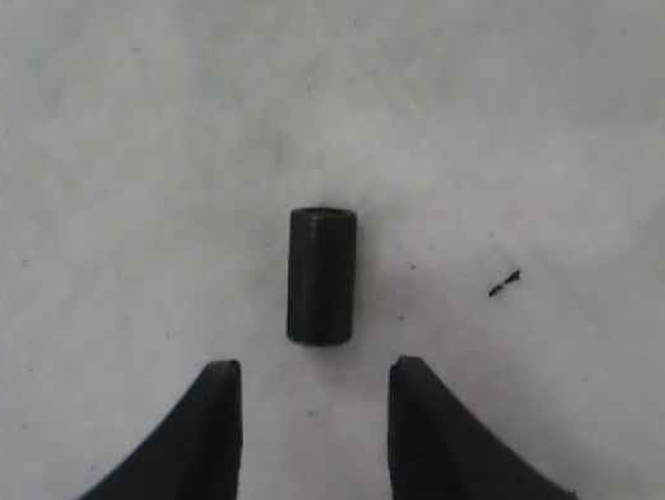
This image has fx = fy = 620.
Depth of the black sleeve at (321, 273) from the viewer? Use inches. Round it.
About 6 inches from the camera.
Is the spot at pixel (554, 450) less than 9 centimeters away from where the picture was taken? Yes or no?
no
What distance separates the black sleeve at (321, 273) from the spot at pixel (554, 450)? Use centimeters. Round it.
roughly 8 centimeters
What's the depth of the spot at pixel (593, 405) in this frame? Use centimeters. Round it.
17 centimeters from the camera.
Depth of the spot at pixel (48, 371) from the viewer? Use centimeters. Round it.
Depth: 18 centimeters.
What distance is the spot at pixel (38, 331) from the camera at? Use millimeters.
181 millimeters.
